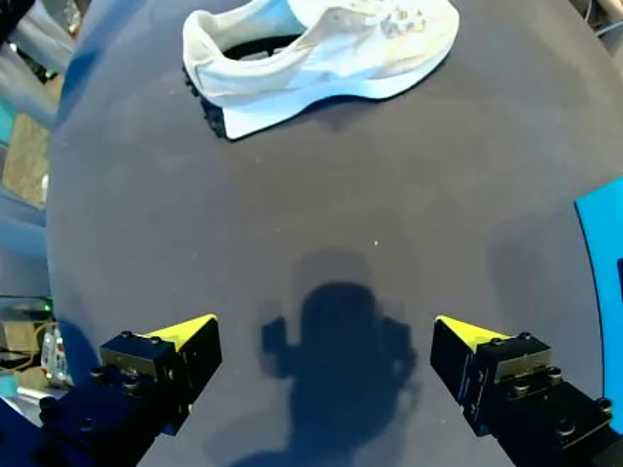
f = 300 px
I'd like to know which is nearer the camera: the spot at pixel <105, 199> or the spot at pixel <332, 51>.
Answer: The spot at pixel <332, 51>.
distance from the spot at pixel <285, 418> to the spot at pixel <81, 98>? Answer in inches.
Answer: 19.4 inches.
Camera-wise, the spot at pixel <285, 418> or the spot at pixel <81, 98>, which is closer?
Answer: The spot at pixel <285, 418>.
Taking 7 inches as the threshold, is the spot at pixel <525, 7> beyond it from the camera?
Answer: Yes.
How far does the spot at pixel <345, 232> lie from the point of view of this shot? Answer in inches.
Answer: 10.2 inches.
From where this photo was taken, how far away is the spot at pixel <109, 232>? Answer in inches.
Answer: 10.9 inches.
